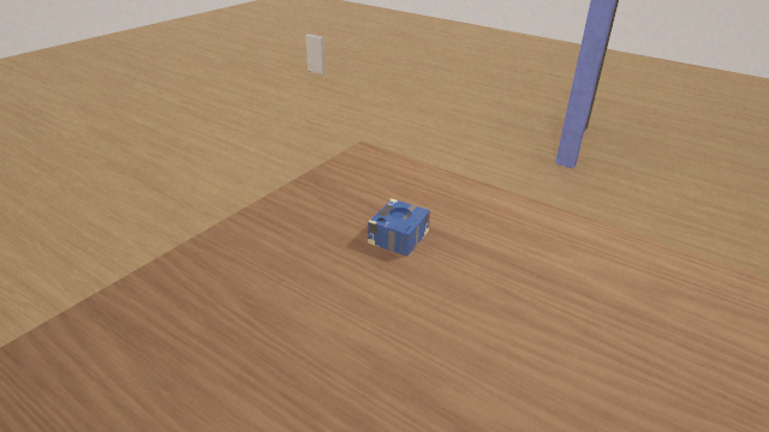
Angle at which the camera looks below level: 34 degrees
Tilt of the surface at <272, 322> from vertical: 90 degrees
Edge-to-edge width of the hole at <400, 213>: 3.4 centimeters
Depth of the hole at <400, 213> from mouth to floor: 0.8 centimeters
